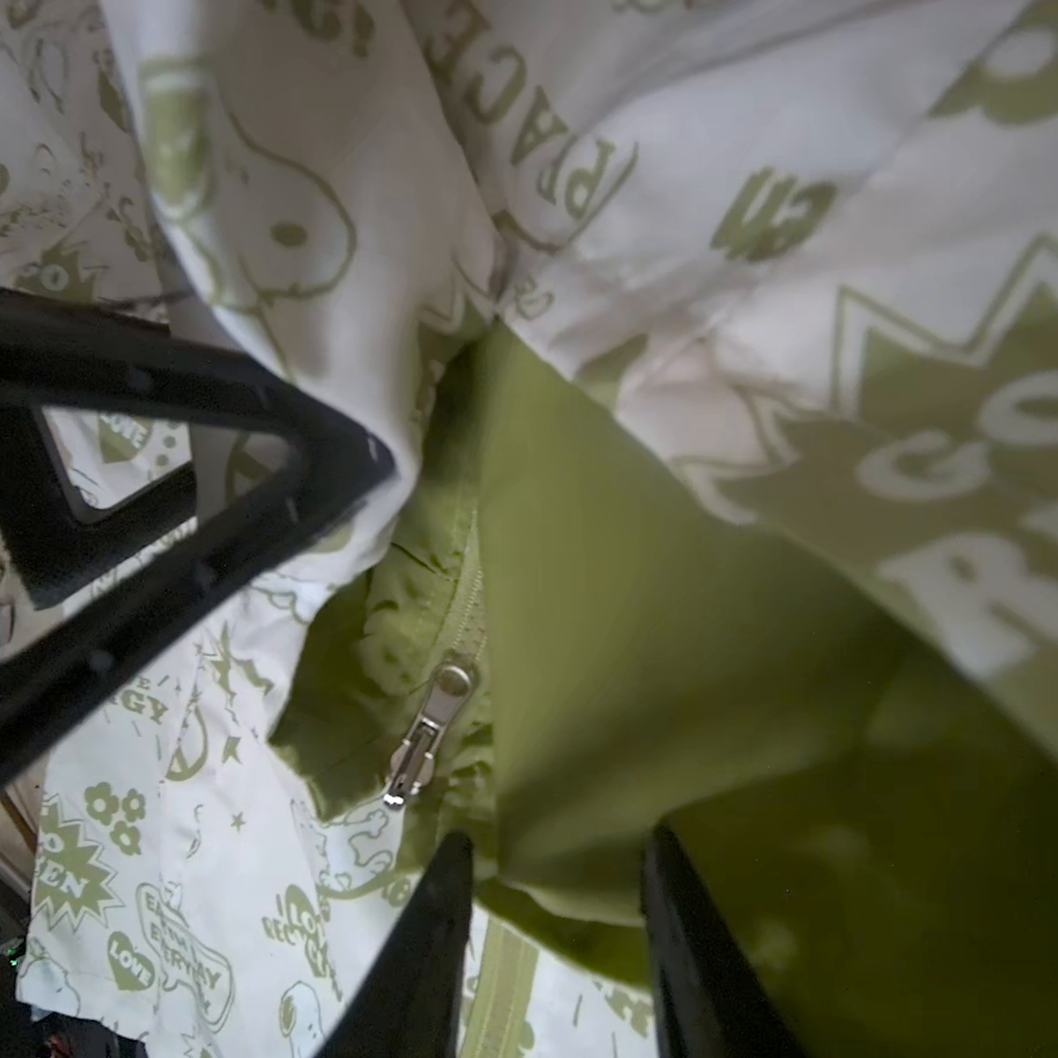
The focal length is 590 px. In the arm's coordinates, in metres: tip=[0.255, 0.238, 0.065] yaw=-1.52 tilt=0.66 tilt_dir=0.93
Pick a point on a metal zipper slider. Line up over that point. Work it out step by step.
Metal zipper slider: at (452, 681)
Spot straight below the gripper: (595, 823)
Gap right in the picture ≈ -0.047 m
Gap up in the picture ≈ 0.012 m
Picture right, in the arm's axes = (cos(yaw), sin(yaw)) = (cos(-1.52), sin(-1.52)) = (0.051, -0.999)
Picture up, in the arm's axes = (-sin(yaw), cos(yaw)) = (0.999, 0.051)
Move = gap right × picture right + gap up × picture up = -0.047 × (0.051, -0.999) + 0.012 × (0.999, 0.051) = (0.010, 0.048) m
New position = tip + move = (0.255, 0.238) + (0.010, 0.048) = (0.265, 0.286) m
Distance to move = √(0.010² + 0.048²) = 0.049 m
Already lined up (within 0.02 m)? 0.049 ≥ 0.02, so no
